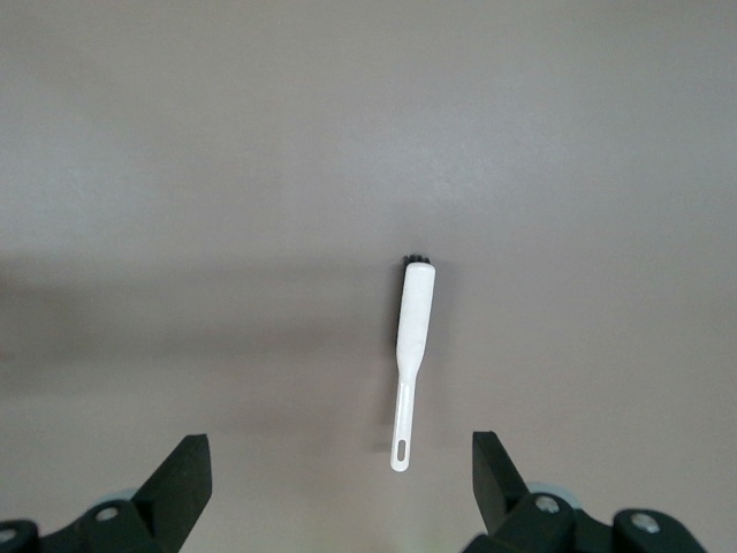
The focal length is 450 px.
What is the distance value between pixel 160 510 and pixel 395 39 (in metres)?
0.60

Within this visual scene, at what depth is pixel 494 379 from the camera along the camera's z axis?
65.9cm

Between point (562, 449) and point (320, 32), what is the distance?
0.69 metres

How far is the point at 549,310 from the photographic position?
0.64 m

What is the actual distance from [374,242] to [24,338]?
1.755ft

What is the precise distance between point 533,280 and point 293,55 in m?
0.45

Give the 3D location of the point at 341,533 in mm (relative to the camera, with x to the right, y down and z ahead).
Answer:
(-48, 405, 701)

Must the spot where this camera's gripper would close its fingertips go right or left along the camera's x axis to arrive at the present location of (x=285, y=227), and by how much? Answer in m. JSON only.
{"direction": "left", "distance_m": 0.110}

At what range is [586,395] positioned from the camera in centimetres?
66.1

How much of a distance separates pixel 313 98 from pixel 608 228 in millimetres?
444

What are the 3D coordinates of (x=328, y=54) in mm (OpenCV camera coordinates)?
(-56, -295, 585)

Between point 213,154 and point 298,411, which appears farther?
point 298,411

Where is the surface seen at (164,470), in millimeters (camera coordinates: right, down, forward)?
(-87, 80, 184)

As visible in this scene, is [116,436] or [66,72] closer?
[66,72]

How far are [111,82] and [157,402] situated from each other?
1.499 ft

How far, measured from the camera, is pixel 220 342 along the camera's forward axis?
2.136ft

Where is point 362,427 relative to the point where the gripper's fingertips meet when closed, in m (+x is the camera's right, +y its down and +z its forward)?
(-0.003, 0.166, 0.508)

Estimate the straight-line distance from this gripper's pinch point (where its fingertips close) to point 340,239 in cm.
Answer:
47.7

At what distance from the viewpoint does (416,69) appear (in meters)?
0.59

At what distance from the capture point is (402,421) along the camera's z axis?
1.962 ft

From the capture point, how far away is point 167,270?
24.97 inches

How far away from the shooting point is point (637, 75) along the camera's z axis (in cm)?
58.6

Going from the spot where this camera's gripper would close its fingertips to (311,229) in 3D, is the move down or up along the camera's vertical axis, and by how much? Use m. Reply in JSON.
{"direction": "up", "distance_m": 0.127}

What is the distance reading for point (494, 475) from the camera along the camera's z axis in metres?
0.12

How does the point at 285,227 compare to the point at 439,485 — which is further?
the point at 439,485
